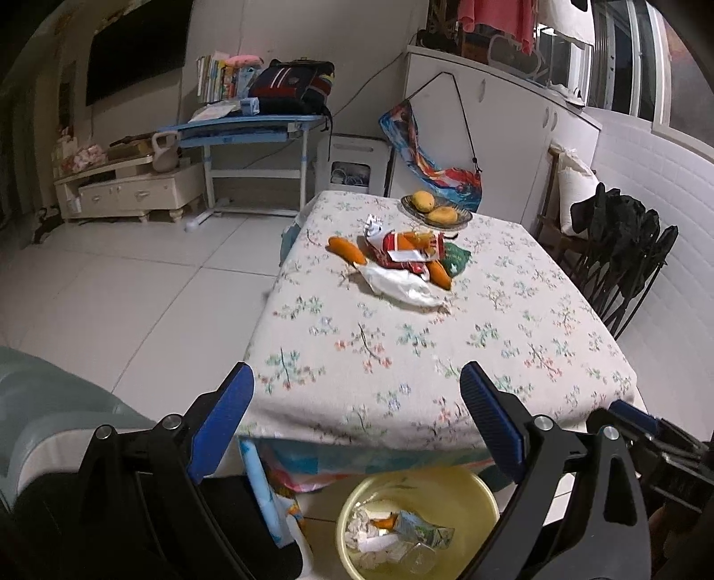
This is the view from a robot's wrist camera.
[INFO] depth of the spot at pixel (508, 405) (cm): 7.7
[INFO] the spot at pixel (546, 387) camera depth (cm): 21.7
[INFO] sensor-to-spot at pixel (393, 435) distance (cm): 19.8
